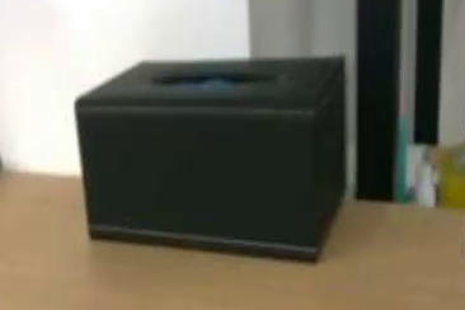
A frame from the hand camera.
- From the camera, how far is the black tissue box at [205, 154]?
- 481 millimeters
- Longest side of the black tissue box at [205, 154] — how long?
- 220 millimeters
